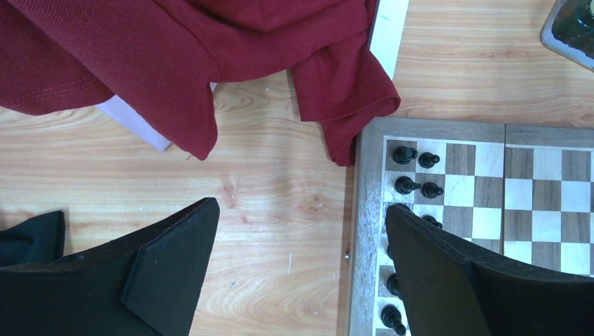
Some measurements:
Operator: Camera-to-pixel (338, 151) range (mm)? Format: JSON
Robot: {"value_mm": 310}
Operator: If I'm looking through this camera, how far away is pixel (101, 105) (mm)? Format: JSON
Robot: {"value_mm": 296}
Operator: Is pixel (560, 31) nearer the camera than pixel (177, 75), or is it the reverse? Format: JSON
Robot: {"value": "pixel (177, 75)"}
Operator: Give an estimate of the distance between pixel (396, 57) and pixel (489, 96). (in mm) Format: JSON
Robot: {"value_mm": 117}
